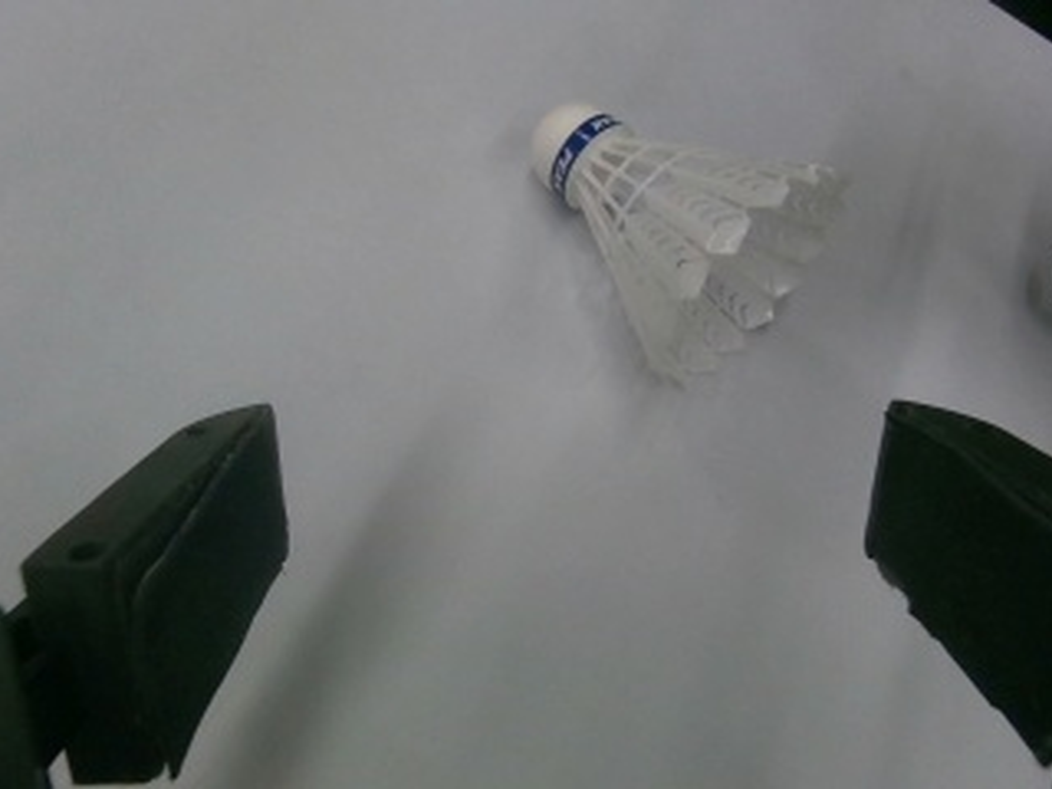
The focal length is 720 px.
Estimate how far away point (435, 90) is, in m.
0.215
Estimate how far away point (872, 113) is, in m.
0.259
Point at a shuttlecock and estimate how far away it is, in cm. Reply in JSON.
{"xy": [682, 248], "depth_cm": 15.7}
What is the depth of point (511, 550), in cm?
16.4
